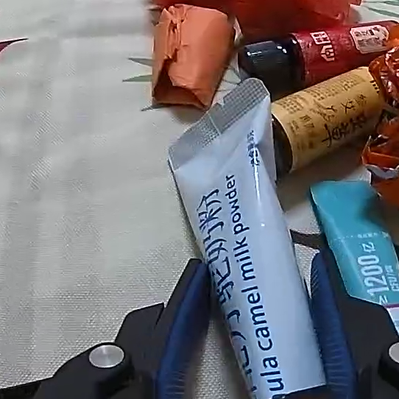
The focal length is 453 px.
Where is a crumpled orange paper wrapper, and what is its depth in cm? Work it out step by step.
Location: (190, 58)
Opposite edges: (152, 53), (230, 62)
Size in pixels = sqrt((230 - 152)**2 + (62 - 53)**2) = 79 px
Actual size ~ 3.2 cm
Distance from the camera = focal length * actual size / size in pixels = 453 * 3.2 / 79 = 18.3 cm
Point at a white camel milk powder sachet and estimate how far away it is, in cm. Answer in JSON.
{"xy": [246, 246], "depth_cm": 10.8}
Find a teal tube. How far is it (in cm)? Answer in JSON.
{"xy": [367, 246], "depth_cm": 13.0}
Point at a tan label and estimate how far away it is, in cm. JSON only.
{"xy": [327, 120], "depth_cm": 14.4}
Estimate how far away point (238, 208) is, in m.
0.114
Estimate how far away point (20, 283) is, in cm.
12.1
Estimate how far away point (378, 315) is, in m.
0.090
